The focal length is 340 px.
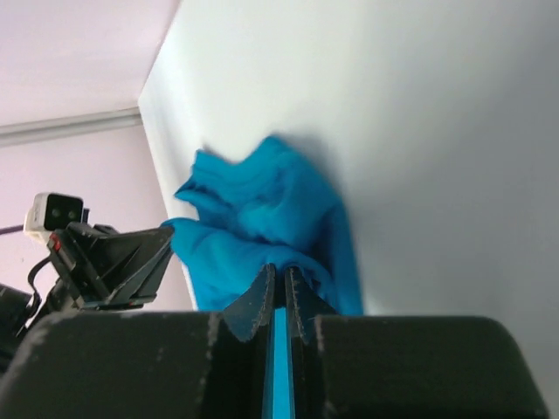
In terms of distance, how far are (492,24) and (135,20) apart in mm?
289

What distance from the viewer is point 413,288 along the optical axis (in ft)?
0.47

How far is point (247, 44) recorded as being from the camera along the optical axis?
20.6 centimetres

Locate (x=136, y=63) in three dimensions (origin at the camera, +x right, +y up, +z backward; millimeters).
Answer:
(-175, 178, -405)

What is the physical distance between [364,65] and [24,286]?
2.342 feet

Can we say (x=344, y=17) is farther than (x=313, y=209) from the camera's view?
No

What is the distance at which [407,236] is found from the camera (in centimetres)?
13.8

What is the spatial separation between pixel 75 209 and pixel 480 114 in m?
0.39

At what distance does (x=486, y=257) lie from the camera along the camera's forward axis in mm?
109

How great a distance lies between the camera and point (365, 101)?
13.7cm

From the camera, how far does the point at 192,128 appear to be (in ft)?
1.16

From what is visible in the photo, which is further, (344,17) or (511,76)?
(344,17)

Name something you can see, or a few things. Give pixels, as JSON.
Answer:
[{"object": "blue cloth", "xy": [261, 218]}]

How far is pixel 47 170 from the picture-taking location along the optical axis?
0.60 m

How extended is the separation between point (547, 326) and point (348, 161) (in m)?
0.09

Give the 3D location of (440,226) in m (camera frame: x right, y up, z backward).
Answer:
(0.057, -0.005, -0.122)

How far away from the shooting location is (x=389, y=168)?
136mm

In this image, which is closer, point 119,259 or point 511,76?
point 511,76
